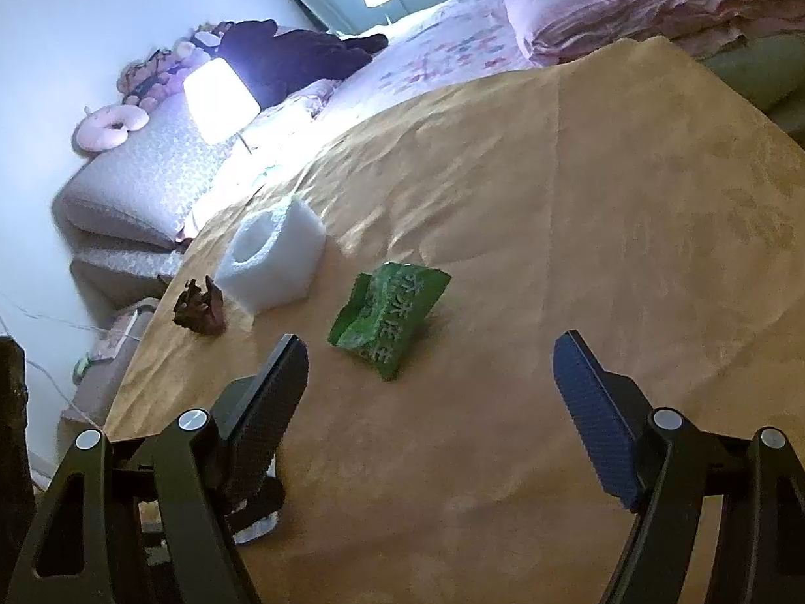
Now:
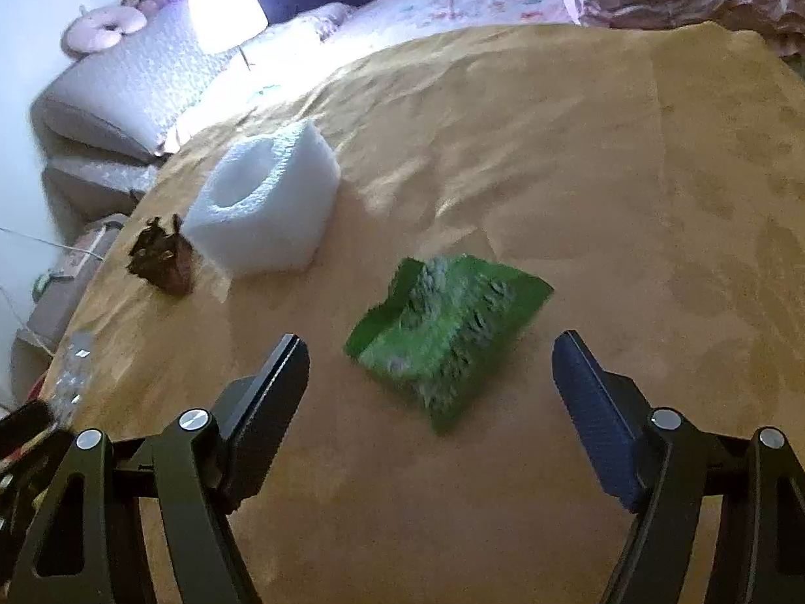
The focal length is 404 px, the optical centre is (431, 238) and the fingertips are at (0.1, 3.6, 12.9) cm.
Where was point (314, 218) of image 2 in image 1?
[307, 262]
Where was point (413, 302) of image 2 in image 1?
[367, 301]
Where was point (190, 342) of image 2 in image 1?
[226, 364]
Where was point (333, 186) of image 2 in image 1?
[319, 240]
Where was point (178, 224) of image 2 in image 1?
[209, 282]
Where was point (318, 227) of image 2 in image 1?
[310, 269]
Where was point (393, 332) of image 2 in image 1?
[357, 322]
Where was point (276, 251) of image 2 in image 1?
[283, 288]
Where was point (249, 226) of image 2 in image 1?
[261, 272]
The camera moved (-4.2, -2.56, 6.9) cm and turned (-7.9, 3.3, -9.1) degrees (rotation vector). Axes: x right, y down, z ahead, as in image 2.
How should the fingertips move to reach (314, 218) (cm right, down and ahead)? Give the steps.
Same point in image 1: (307, 262)
Lens distortion: small
Without the rotation = (307, 262) rotated by (7.9, -3.3, 9.1) degrees = (283, 184)
Disparity in y = 184 - 218 = -34 px
Pixels from centre = 184 - 238 = -54 px
Depth = (focal length * move down - pixels from centre * move ahead) / disparity = (404 * (-2.56) - (-54) * 6.9) / (-34) = (-1034.24 - (-372.6)) / (-34) = -661.64 / (-34) = 19.5 cm
Right of the camera ≈ -5.9 cm
Down from the camera ≈ -1.0 cm
Offset = (right, down, depth) - fingertips = (-5.9, -1.0, 19.5) - (0.1, 3.6, 12.9) = (-6.0, -4.6, 6.6) cm
Would the fingertips close on that exact spot? no
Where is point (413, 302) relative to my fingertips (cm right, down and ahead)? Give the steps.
Same point in image 1: (367, 301)
Lens distortion: small
Without the rotation = (367, 301) rotated by (7.9, -3.3, 9.1) degrees = (339, 233)
Disparity in x = 339 - 413 = -74 px
Pixels from centre = 339 - 431 = -92 px
Depth = (focal length * move right - pixels from centre * move ahead) / disparity = (404 * (-4.2) - (-92) * 6.9) / (-74) = (-1696.8 - (-634.8)) / (-74) = -1062 / (-74) = 14.4 cm
Right of the camera = (x - centre x) * depth / focal length = (413 - 431) * 14.4 / 404 = -0.6 cm
Down from the camera = (y - centre y) * depth / focal length = (302 - 238) * 14.4 / 404 = 2.3 cm
Offset = (right, down, depth) - fingertips = (-0.6, 2.3, 14.4) - (0.1, 3.6, 12.9) = (-0.7, -1.3, 1.5) cm
Would the fingertips close on that exact spot? no
